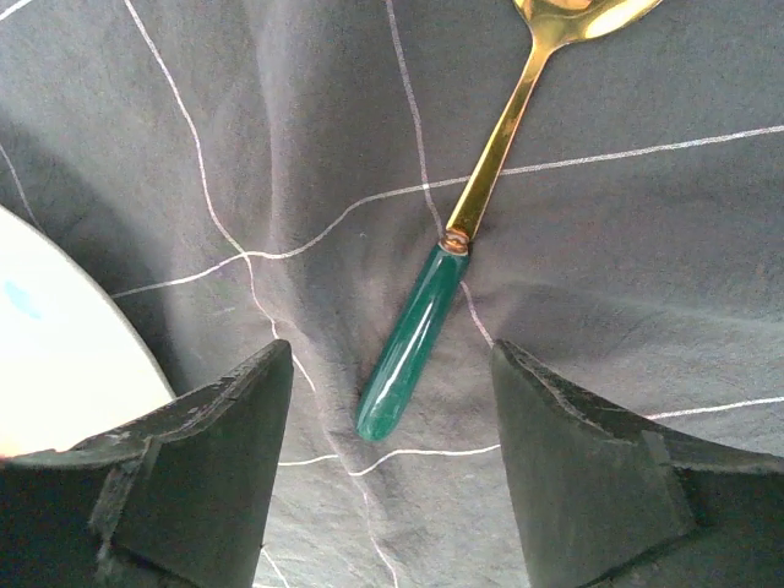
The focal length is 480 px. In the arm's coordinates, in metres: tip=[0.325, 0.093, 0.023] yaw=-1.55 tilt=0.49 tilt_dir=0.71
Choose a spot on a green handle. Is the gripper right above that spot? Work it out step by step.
Green handle: pixel (396, 374)
Going straight down, the gripper lands at: (397, 335)
Gap right in the picture ≈ 0.001 m
Gap up in the picture ≈ -0.015 m
Picture right, in the arm's axes = (cos(yaw), sin(yaw)) = (cos(-1.55), sin(-1.55)) = (0.021, -1.000)
Picture up, in the arm's axes = (-sin(yaw), cos(yaw)) = (1.000, 0.021)
Move = gap right × picture right + gap up × picture up = 0.001 × (0.021, -1.000) + (-0.015) × (1.000, 0.021) = (-0.015, -0.001) m
New position = tip + move = (0.325, 0.093) + (-0.015, -0.001) = (0.310, 0.092) m
Distance to move = √((-0.015)² + (-0.001)²) = 0.015 m
Lined up (within 0.02 m)? 0.015 < 0.02, so yes
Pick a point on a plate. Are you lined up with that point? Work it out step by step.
Plate: pixel (80, 374)
Going straight down, the gripper lands at: (397, 335)
Gap right in the picture ≈ -0.149 m
Gap up in the picture ≈ -0.052 m
Picture right, in the arm's axes = (cos(yaw), sin(yaw)) = (cos(-1.55), sin(-1.55)) = (0.021, -1.000)
Picture up, in the arm's axes = (-sin(yaw), cos(yaw)) = (1.000, 0.021)
Move = gap right × picture right + gap up × picture up = -0.149 × (0.021, -1.000) + (-0.052) × (1.000, 0.021) = (-0.055, 0.148) m
New position = tip + move = (0.325, 0.093) + (-0.055, 0.148) = (0.270, 0.241) m
Distance to move = √((-0.055)² + 0.148²) = 0.158 m
Lined up (within 0.02 m)? 0.158 ≥ 0.02, so no
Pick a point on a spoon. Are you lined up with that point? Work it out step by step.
Spoon: pixel (559, 23)
Going straight down, the gripper lands at: (397, 335)
Gap right in the picture ≈ 0.036 m
Gap up in the picture ≈ 0.089 m
Picture right, in the arm's axes = (cos(yaw), sin(yaw)) = (cos(-1.55), sin(-1.55)) = (0.021, -1.000)
Picture up, in the arm's axes = (-sin(yaw), cos(yaw)) = (1.000, 0.021)
Move = gap right × picture right + gap up × picture up = 0.036 × (0.021, -1.000) + 0.089 × (1.000, 0.021) = (0.090, -0.034) m
New position = tip + move = (0.325, 0.093) + (0.090, -0.034) = (0.415, 0.059) m
Distance to move = √(0.090² + (-0.034)²) = 0.096 m
Lined up (within 0.02 m)? 0.096 ≥ 0.02, so no
